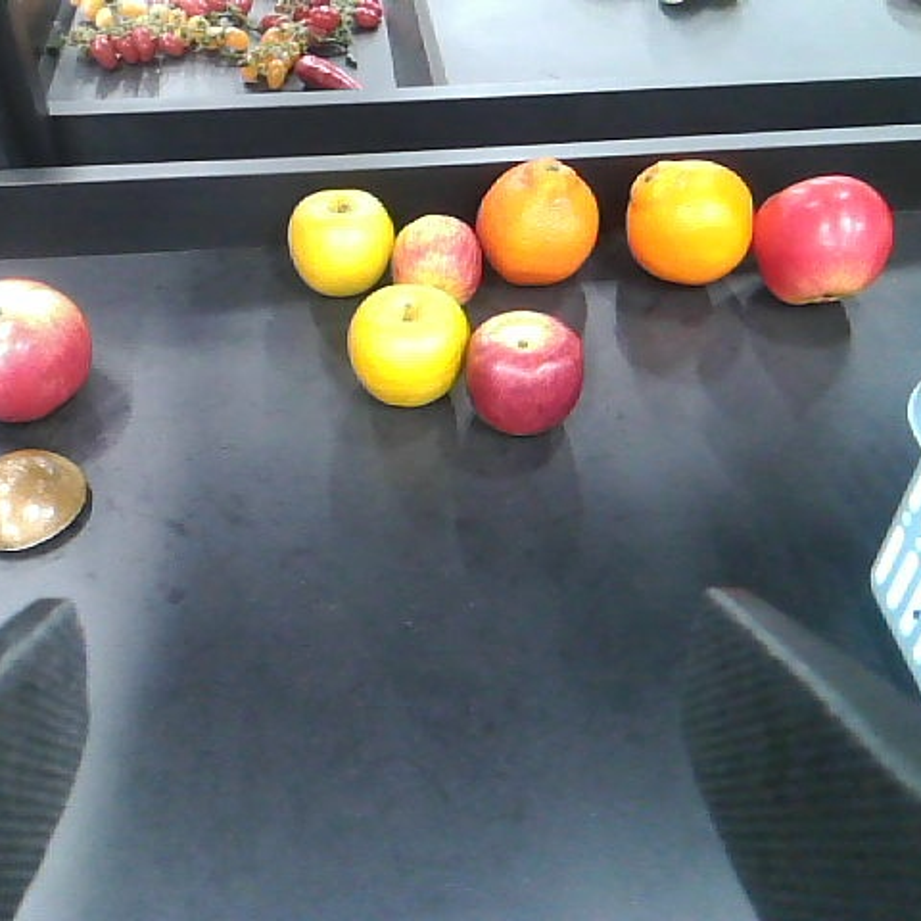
[request] Do you think the orange at pixel (536, 225) is too wide for the gripper fingers if they open to 5.7 centimeters? (Y/N)
[reply] Y
[request] To get the dark red apple over to the orange at pixel (536, 225), would it have to go right or left in the image?
[reply] left
